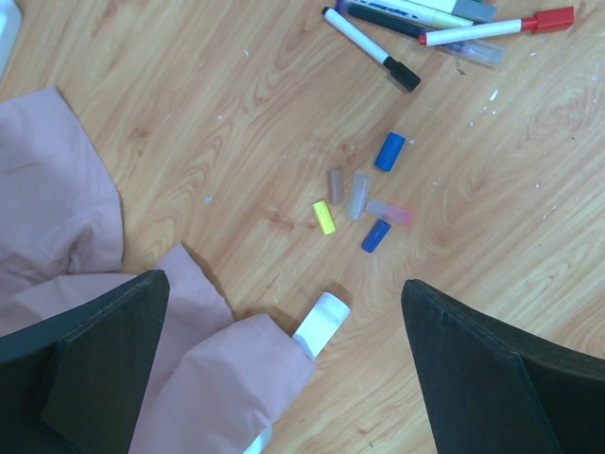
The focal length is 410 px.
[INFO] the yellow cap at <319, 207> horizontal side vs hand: Right.
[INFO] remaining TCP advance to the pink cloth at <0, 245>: 18.8 cm.
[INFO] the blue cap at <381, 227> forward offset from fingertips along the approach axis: 15.1 cm.
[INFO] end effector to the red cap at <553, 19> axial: 22.5 cm.
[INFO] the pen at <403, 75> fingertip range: 25.1 cm.
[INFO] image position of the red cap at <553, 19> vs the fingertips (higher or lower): Higher.
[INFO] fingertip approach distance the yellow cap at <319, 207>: 17.4 cm.
